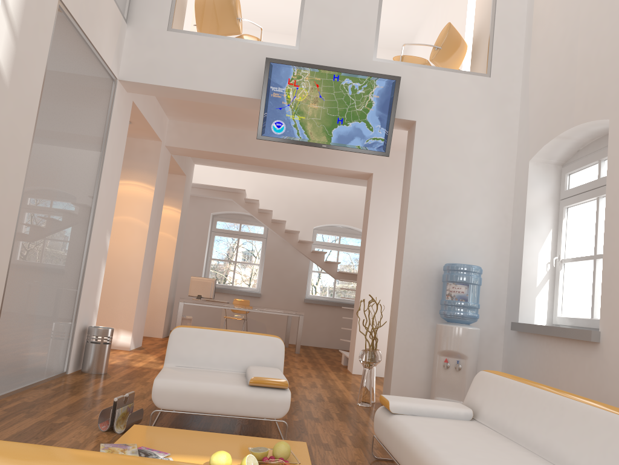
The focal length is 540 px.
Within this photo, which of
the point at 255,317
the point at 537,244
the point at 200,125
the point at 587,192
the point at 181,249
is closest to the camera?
the point at 587,192

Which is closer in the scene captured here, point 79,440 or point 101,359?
point 79,440

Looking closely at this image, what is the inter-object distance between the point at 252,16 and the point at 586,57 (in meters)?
3.30

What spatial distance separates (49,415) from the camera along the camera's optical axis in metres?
3.64

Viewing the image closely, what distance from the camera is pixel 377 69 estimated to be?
5.76 m

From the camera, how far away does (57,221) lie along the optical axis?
4527mm

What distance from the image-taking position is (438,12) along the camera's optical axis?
5.91m

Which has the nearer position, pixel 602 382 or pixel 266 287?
pixel 602 382

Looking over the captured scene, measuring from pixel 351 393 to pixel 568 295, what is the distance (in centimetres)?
250

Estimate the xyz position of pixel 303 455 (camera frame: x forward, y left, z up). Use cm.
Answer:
(287, 3, -119)

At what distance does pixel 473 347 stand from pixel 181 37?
430 centimetres

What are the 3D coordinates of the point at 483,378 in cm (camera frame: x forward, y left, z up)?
(347, -113, -95)

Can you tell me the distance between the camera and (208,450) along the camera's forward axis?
2758mm

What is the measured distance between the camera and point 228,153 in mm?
8027

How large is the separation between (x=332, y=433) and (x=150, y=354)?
13.1ft

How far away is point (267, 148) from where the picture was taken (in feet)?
26.5

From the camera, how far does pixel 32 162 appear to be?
13.0 ft

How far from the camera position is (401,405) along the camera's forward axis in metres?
3.26

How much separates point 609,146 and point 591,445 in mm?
2637

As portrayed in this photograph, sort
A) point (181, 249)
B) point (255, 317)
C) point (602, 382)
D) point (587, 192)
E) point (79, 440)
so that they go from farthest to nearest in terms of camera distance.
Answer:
point (255, 317), point (181, 249), point (587, 192), point (602, 382), point (79, 440)

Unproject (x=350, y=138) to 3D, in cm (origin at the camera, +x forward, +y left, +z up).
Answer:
(555, -42, 97)

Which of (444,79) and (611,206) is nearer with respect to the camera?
(611,206)

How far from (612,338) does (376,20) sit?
392 cm
